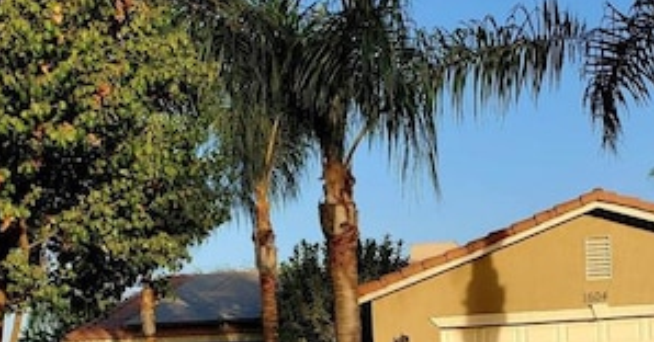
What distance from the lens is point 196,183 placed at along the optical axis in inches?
629

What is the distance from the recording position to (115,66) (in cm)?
1387

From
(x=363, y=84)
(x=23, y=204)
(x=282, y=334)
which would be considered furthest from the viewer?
(x=282, y=334)

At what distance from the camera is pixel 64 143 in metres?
13.3

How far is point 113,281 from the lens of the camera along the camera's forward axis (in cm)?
1625

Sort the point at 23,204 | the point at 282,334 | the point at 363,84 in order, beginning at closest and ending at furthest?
the point at 23,204, the point at 363,84, the point at 282,334

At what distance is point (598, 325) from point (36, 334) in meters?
23.2

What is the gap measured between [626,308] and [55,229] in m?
8.64

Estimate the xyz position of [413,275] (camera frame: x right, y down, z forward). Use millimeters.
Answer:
(1347, 1621, 19128)

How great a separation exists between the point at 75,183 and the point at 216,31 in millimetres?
3140

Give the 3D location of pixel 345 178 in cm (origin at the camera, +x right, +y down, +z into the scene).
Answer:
(26, 11, 1687)

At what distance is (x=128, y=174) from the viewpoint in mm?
14561

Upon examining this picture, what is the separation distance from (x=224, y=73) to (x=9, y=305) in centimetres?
414

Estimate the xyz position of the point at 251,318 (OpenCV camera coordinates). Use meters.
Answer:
(-1.54, 3.03, 25.43)

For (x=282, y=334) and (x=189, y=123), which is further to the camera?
(x=282, y=334)

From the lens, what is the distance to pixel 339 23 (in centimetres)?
1634

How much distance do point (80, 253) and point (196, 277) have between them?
1660cm

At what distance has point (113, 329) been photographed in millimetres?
25342

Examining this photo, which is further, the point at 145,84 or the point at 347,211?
the point at 347,211

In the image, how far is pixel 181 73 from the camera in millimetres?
15003

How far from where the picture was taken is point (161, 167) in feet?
47.4

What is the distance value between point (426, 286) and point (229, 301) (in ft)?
33.0
